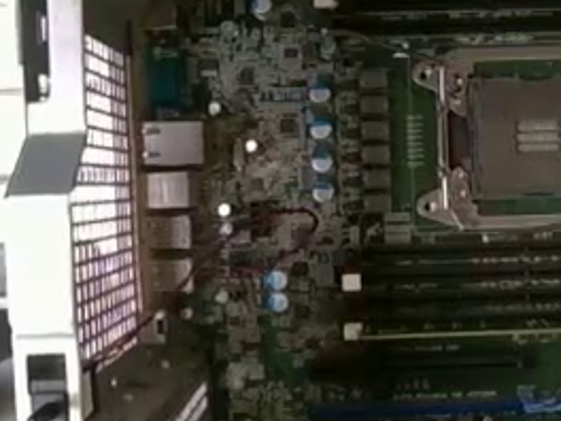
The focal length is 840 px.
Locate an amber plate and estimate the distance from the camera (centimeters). No amber plate in view.
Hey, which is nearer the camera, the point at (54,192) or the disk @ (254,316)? Not visible.
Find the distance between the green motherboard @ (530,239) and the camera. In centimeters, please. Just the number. 34.7
